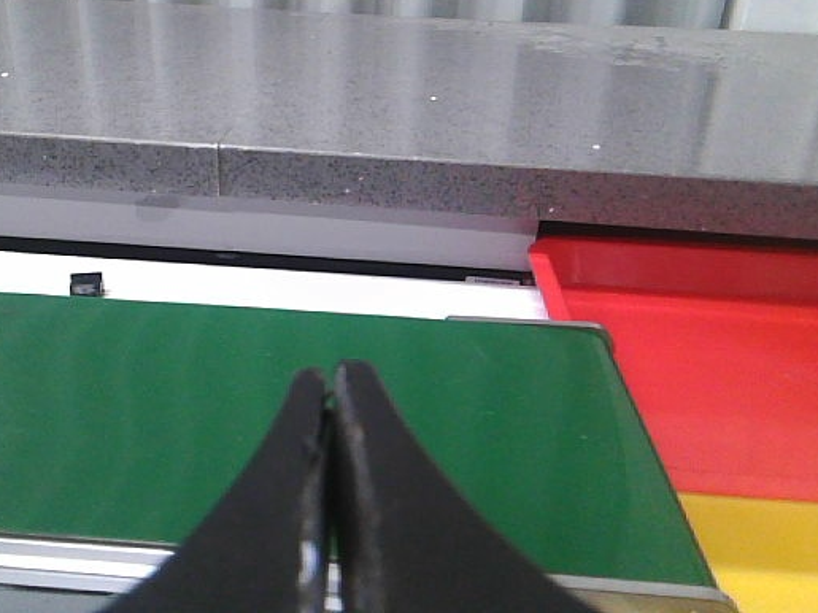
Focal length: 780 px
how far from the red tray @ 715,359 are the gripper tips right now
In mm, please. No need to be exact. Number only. 442
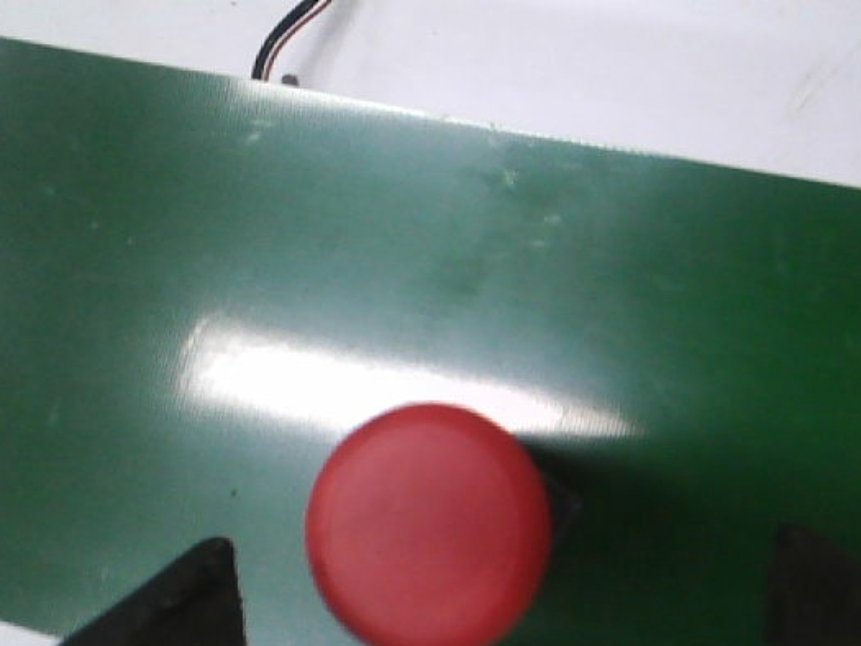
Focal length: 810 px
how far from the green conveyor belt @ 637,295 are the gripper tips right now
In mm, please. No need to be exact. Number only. 101
